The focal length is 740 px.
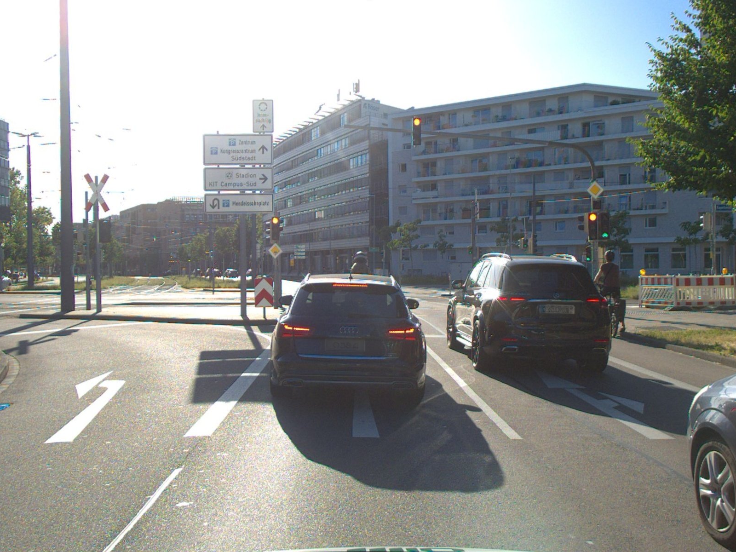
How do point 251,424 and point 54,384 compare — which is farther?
point 54,384

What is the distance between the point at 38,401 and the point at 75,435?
8.33 feet

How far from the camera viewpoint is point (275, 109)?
2142cm

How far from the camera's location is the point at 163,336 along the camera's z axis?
16.7 metres

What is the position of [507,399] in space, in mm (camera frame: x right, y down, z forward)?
(1671, 1420, 8922)

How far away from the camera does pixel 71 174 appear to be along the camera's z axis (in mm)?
26358

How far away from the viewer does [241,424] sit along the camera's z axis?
7.27m

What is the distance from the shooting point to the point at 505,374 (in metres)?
11.2

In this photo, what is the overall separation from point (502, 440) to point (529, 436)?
36cm

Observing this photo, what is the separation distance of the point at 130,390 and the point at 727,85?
441 inches

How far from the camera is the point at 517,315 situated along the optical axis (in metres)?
10.9

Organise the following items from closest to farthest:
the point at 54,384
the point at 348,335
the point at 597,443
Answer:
the point at 597,443 < the point at 348,335 < the point at 54,384

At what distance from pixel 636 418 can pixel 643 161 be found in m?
8.67

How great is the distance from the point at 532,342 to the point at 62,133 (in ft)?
69.1

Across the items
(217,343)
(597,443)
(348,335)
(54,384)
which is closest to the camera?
(597,443)

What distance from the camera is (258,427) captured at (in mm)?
7223

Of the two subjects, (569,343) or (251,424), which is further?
(569,343)

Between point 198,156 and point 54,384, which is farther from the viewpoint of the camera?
point 198,156

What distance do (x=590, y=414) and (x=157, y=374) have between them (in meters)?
6.24

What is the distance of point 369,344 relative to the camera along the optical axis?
318 inches

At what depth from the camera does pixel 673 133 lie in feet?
46.3

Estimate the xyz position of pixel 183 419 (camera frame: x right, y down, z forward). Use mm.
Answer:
(-1889, 1399, 7613)

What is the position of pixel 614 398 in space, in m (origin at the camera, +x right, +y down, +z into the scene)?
(3.00, 1.42, 9.06)
